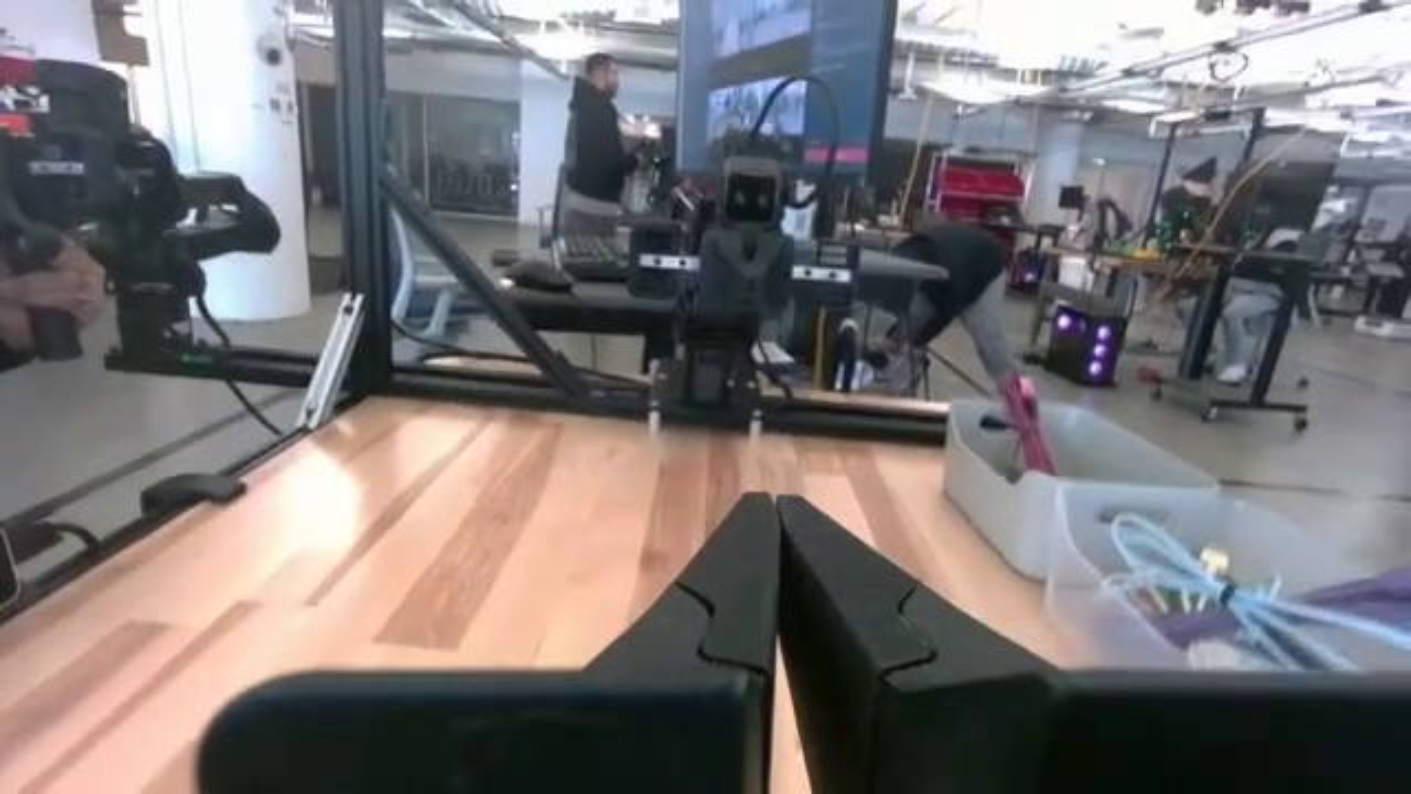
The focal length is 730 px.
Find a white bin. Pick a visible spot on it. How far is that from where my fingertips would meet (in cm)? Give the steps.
Where the fingertips would meet: pixel (781, 532), depth ~ 10.9 cm
White bin: pixel (1110, 464), depth ~ 62.9 cm
Ahead = object depth - fingertip depth = 62.9 - 10.9 = 52.0 cm
Right of the fingertips ~ 33.6 cm
Down from the fingertips ~ 3.0 cm
Distance = sqrt(ahead**2 + right**2 + down**2) = sqrt(52.0**2 + 33.6**2 + 3.0**2) = 62.0 cm
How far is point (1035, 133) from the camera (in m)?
4.796
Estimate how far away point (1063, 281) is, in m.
4.843
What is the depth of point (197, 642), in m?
0.373
